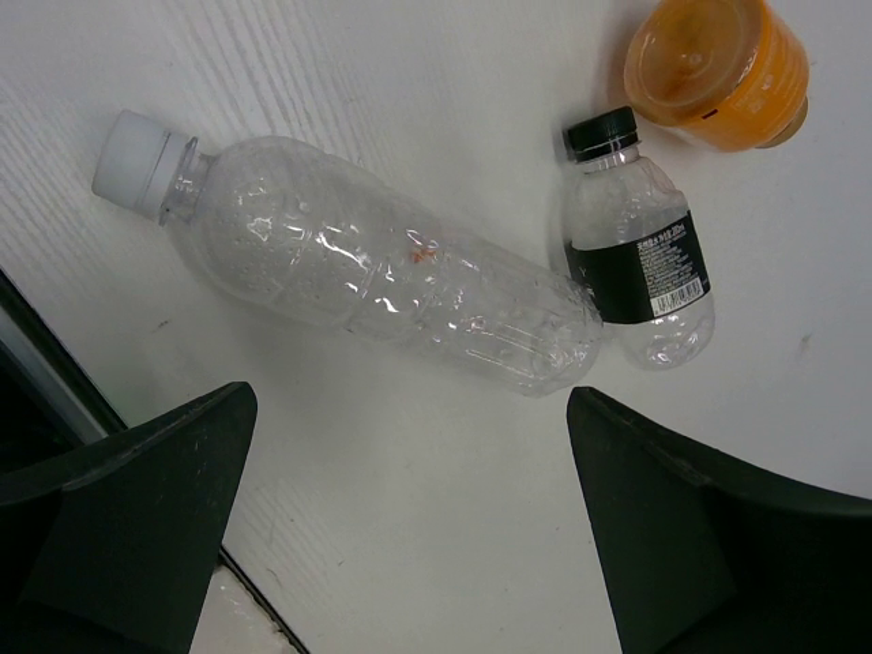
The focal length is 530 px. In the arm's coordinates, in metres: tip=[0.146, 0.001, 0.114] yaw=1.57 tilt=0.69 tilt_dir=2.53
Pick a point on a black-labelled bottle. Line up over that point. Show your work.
Black-labelled bottle: pixel (634, 251)
Spot straight below the gripper: (314, 301)
Gap right in the picture ≈ 0.142 m
Gap up in the picture ≈ 0.020 m
Picture right, in the arm's axes = (cos(yaw), sin(yaw)) = (cos(1.57), sin(1.57)) = (0.001, 1.000)
Picture up, in the arm's axes = (-sin(yaw), cos(yaw)) = (-1.000, 0.001)
Move = gap right · picture right + gap up · picture up = 0.142 · (0.001, 1.000) + 0.020 · (-1.000, 0.001) = (-0.020, 0.142) m
Goal = tip + move = (0.146, 0.001) + (-0.020, 0.142) = (0.126, 0.143) m
Distance to move = √((-0.020)² + 0.142²) = 0.143 m
Lined up already (within 0.02 m)? 0.143 ≥ 0.02, so no
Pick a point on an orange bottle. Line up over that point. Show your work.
Orange bottle: pixel (715, 71)
Spot straight below the gripper: (314, 301)
Gap right in the picture ≈ 0.165 m
Gap up in the picture ≈ 0.098 m
Picture right, in the arm's axes = (cos(yaw), sin(yaw)) = (cos(1.57), sin(1.57)) = (0.001, 1.000)
Picture up, in the arm's axes = (-sin(yaw), cos(yaw)) = (-1.000, 0.001)
Move = gap right · picture right + gap up · picture up = 0.165 · (0.001, 1.000) + 0.098 · (-1.000, 0.001) = (-0.098, 0.165) m
Goal = tip + move = (0.146, 0.001) + (-0.098, 0.165) = (0.048, 0.166) m
Distance to move = √((-0.098)² + 0.165²) = 0.192 m
Lined up already (within 0.02 m)? 0.192 ≥ 0.02, so no
